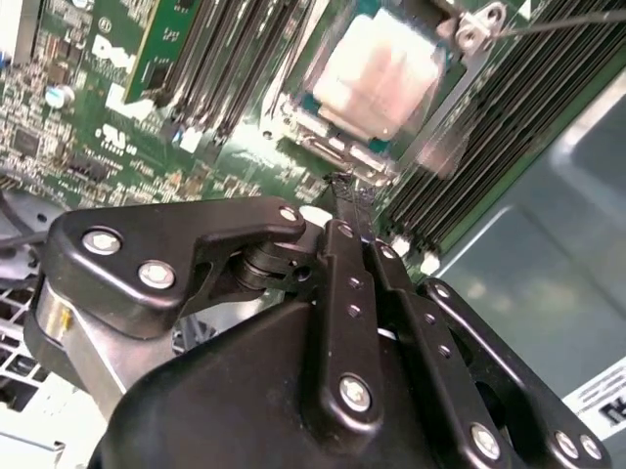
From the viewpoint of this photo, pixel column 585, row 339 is 5.2 inches away.
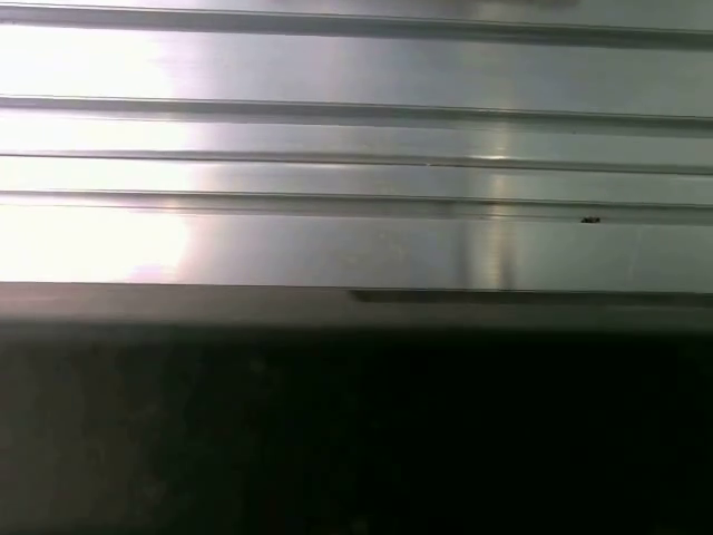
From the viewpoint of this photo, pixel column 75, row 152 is 7.6 inches away.
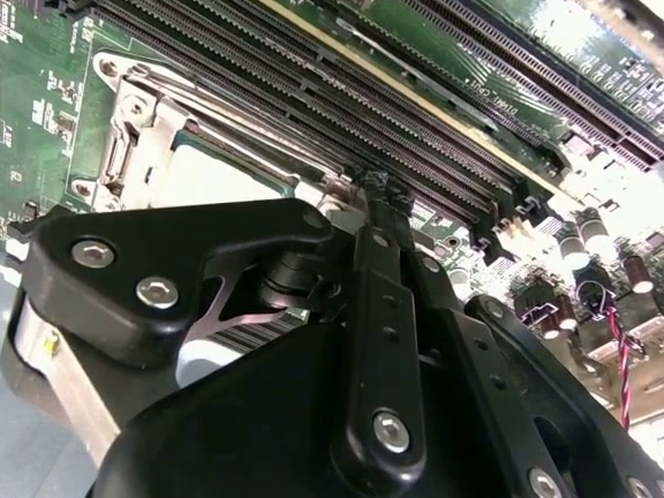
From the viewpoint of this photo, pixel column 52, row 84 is 5.7 inches away.
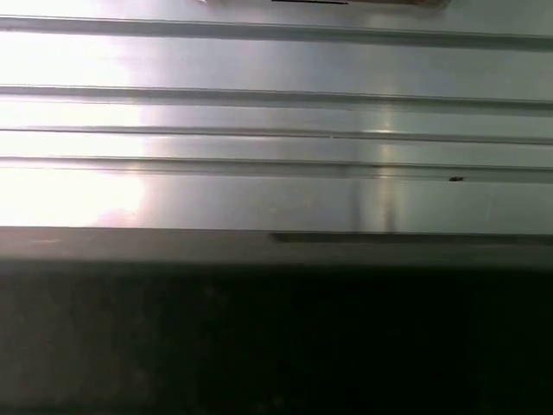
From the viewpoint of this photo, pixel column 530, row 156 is 8.1 inches away.
